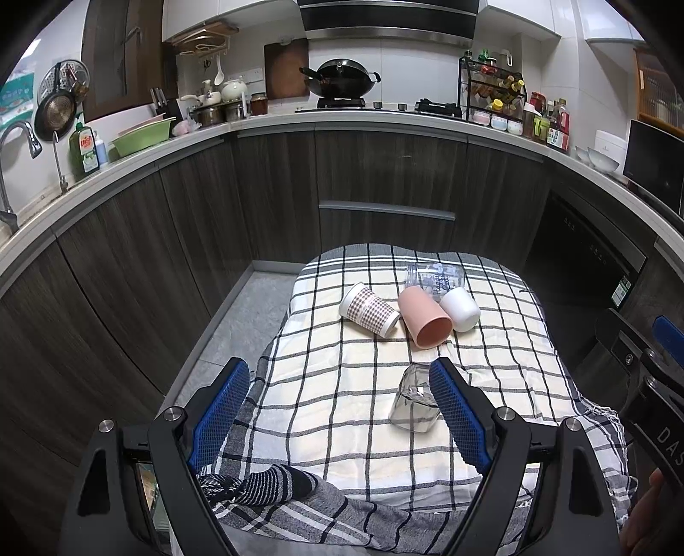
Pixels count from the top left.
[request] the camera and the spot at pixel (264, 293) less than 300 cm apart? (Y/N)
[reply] Y
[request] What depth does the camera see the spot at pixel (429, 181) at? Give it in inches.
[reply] The camera is 36.7 in from the spot at pixel (429, 181).
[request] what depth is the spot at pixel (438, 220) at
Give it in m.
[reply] I'd say 1.027 m.
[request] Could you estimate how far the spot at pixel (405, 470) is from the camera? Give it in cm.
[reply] Close to 27.8 cm.
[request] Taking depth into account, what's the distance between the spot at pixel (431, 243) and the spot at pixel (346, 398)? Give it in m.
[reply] Somewhere around 0.914 m.
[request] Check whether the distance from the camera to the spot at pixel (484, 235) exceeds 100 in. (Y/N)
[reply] N
